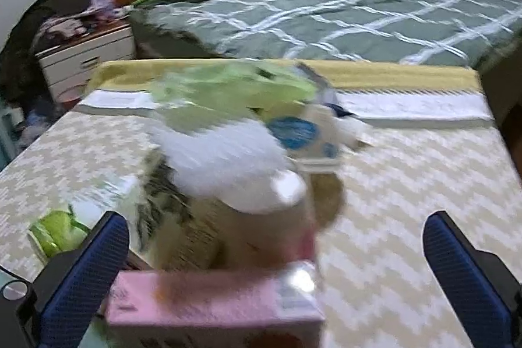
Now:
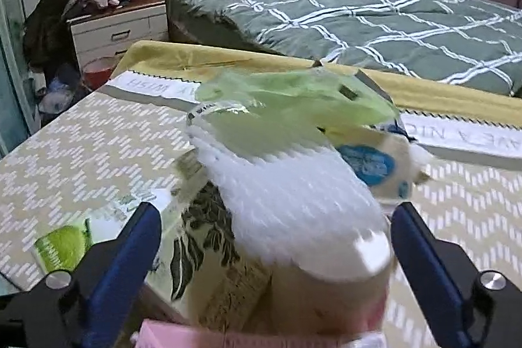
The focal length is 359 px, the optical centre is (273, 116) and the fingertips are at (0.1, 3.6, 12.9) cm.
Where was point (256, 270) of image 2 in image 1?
[208, 228]
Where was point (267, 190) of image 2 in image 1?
[198, 150]
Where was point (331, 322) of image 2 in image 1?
[266, 255]
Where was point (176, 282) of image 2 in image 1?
[142, 238]
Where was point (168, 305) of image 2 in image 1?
[136, 257]
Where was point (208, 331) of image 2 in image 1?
[167, 273]
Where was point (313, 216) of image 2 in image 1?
[231, 162]
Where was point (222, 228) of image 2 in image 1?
[177, 195]
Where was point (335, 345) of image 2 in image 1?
[270, 273]
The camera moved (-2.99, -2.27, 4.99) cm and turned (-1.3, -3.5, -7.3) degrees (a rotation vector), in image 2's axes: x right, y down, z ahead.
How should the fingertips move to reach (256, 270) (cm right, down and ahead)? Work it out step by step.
Same point in image 1: (208, 228)
Lens distortion: too large to triangulate
Depth by eye ≈ 20.3 cm
Right of the camera ≈ -1.1 cm
Down from the camera ≈ 9.3 cm
From the fingertips = (right, down, depth) - fingertips = (-1.1, 9.3, 20.3) - (0.1, 3.6, 12.9) = (-1.2, 5.7, 7.4) cm
Would closing now pinch that exact spot? no
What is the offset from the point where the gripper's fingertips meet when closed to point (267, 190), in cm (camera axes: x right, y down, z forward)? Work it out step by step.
Same point in image 1: (198, 150)
Lens distortion: small
Corrected for the turn = (198, 150) rotated by (1.3, 3.5, 7.3) degrees = (218, 133)
Shift in y = 133 - 190 = -57 px
Pixels from centre = 133 - 116 = 17 px
Depth = (focal length * move down - pixels from centre * move ahead) / shift = (359 * (-2.27) - 17 * 4.99) / (-57) = (-814.93 - 84.83) / (-57) = -899.76 / (-57) = 15.8 cm
Right of the camera = (x - centre x) * depth / focal length = (267 - 273) * 15.8 / 359 = -0.3 cm
Down from the camera = (y - centre y) * depth / focal length = (190 - 116) * 15.8 / 359 = 3.3 cm
From the fingertips = (right, down, depth) - fingertips = (-0.3, 3.3, 15.8) - (0.1, 3.6, 12.9) = (-0.4, -0.3, 2.9) cm
Would closing now pinch that exact spot? no
